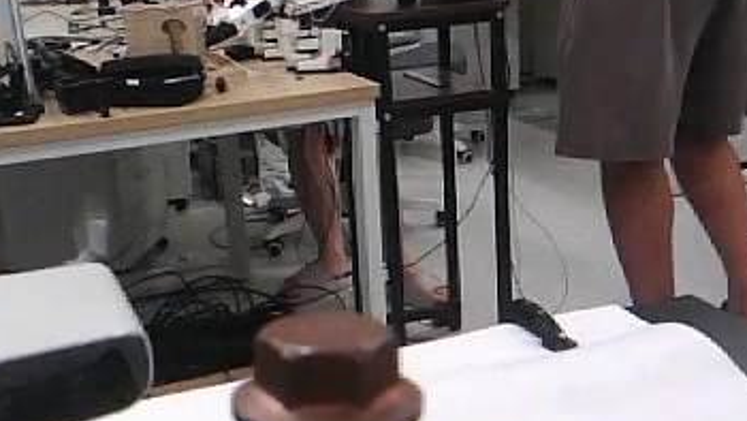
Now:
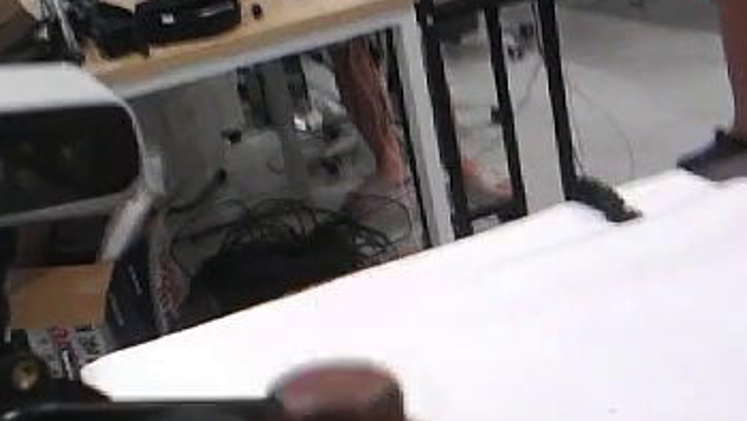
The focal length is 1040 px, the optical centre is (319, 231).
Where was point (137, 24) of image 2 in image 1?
[100, 82]
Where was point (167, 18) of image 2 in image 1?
[131, 80]
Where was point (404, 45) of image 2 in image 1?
[360, 139]
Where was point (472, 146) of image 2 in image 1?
[414, 247]
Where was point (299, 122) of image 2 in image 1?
[247, 200]
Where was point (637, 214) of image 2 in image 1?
[572, 344]
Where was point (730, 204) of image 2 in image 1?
[661, 344]
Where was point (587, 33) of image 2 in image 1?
[536, 147]
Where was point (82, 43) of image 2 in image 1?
[42, 95]
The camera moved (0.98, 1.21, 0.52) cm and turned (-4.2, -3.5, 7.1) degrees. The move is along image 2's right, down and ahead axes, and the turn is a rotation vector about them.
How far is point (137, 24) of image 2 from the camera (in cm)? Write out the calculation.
Match in image 1: (100, 82)
Lens distortion: small
Corrected for the turn = (100, 82) rotated by (4.2, 3.5, -7.1) degrees = (142, 30)
Parallax in y = 30 - 24 = 6 px, too small to triangulate
Estimated depth ≈ 179.4 cm
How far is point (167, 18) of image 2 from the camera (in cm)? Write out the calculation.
Match in image 1: (131, 80)
Lens distortion: small
Corrected for the turn = (131, 80) rotated by (4.2, 3.5, -7.1) degrees = (172, 24)
Parallax in y = 24 - 18 = 6 px, too small to triangulate
Estimated depth ≈ 180.7 cm
